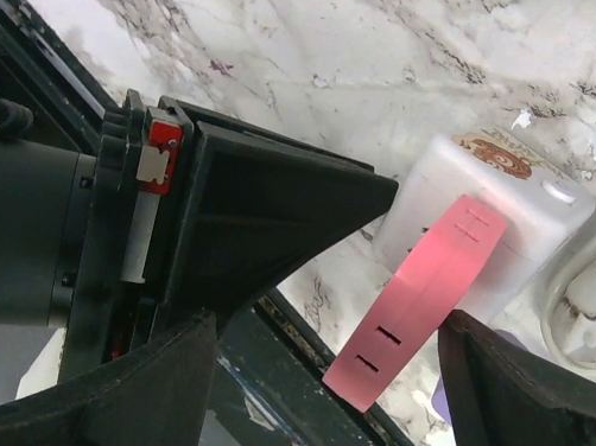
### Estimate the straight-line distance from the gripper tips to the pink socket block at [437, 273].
Approximately 3.9 cm.

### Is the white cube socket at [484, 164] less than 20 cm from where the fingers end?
Yes.

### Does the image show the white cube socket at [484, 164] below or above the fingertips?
Above.

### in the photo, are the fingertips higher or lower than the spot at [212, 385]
Higher.

